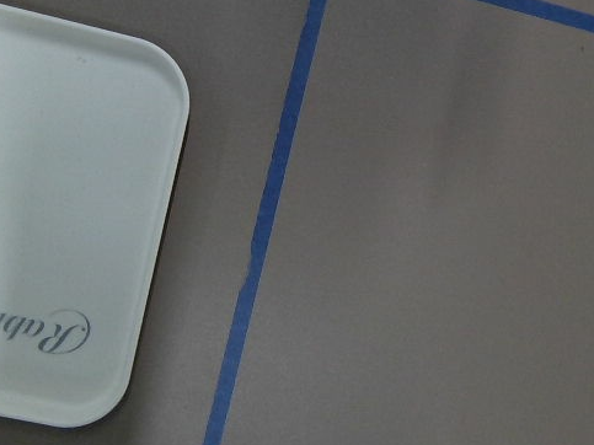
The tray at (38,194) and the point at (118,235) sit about 0.050 meters from each other.
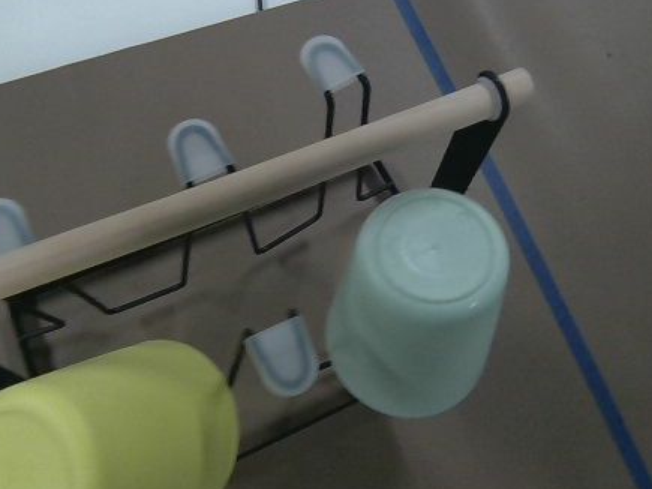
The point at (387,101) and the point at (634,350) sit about 0.218 meters from each other.
